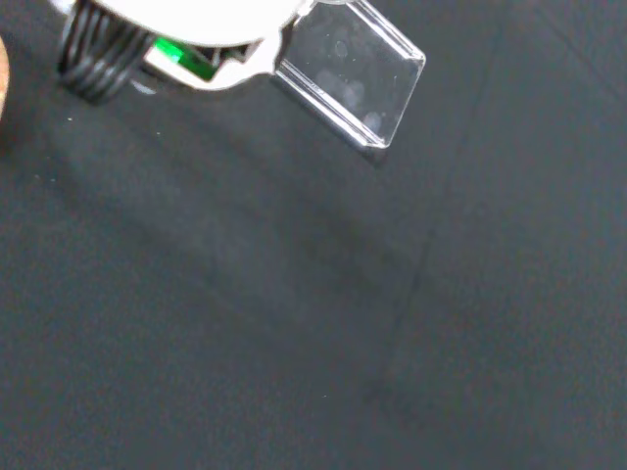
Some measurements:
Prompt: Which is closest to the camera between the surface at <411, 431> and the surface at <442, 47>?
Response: the surface at <411, 431>

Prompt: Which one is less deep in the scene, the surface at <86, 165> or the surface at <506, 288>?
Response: the surface at <86, 165>

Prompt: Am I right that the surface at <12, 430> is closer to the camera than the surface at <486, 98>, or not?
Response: yes

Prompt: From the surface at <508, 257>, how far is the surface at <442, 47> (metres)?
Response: around 0.170 m

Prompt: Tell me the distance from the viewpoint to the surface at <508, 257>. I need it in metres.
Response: around 0.443 m

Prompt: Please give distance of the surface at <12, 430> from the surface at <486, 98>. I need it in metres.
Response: around 0.398 m

